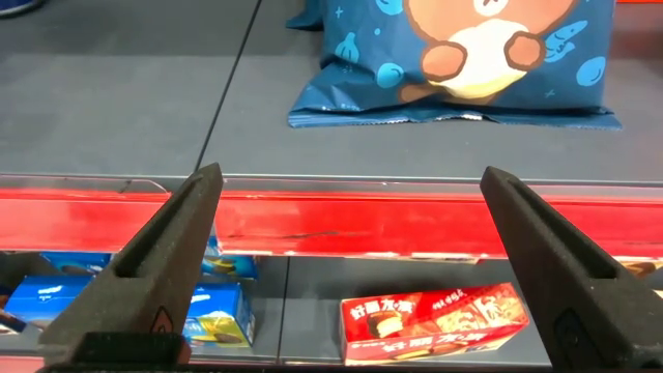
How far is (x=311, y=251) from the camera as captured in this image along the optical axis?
0.655ft

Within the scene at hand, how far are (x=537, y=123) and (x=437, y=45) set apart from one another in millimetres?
95

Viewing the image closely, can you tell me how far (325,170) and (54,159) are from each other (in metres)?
0.168

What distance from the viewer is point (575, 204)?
18.3 cm

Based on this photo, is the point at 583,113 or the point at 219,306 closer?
the point at 583,113

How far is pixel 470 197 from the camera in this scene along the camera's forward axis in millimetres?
185

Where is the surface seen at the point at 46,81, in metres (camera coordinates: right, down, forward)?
(-0.219, -0.080, 0.258)

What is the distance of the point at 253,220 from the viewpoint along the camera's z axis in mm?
194

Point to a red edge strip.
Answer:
(342, 224)

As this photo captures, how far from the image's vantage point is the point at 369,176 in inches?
7.60

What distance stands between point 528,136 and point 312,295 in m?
0.443

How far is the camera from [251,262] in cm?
54.9

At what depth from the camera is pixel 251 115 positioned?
9.05 inches

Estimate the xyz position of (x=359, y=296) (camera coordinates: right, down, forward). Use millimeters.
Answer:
(49, 185, 562)

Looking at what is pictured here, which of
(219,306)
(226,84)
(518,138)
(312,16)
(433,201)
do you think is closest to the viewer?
(433,201)

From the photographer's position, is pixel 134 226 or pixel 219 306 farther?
pixel 219 306

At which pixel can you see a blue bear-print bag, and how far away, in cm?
(467, 57), 18.0 cm

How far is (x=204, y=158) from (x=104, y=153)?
0.064 metres

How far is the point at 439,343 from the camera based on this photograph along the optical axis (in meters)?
0.450
